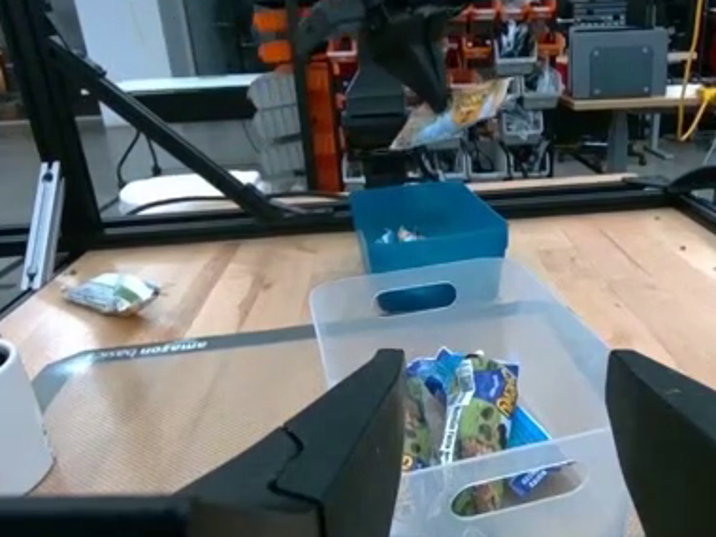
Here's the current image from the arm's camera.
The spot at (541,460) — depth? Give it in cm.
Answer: 23.2 centimetres
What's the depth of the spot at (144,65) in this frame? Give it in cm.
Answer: 471.6 centimetres
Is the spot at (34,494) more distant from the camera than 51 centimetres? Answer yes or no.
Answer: No
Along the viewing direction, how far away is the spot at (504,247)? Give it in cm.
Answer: 52.7 centimetres
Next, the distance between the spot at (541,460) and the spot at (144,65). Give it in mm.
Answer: 5013 millimetres
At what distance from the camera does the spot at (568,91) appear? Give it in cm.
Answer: 222.5 centimetres
